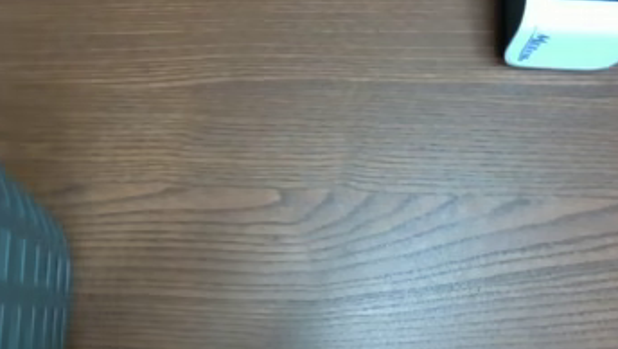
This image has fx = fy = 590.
Determine the distance from the spot at [275, 92] to the spot at [475, 87]. Report lengths in inches. A rough figure will do. 6
What's the distance to the spot at [275, 92] from the camera position? Report lengths in inches. A rough figure will do. 18
How far is the spot at [394, 333] from me, looking through this camera? Report lengths in inches. A rough figure will do. 16
Can you tell how far the spot at [369, 247] is from the camera? Report lengths in inches. A rough figure will do. 17
In the actual world, the spot at [507, 171] is how far from the spot at [606, 229]? Report lengths in inches. A rough figure will do. 3
how far away is the spot at [507, 171] from the camera in this shot
Report lengths in inches. A rough figure will do. 18
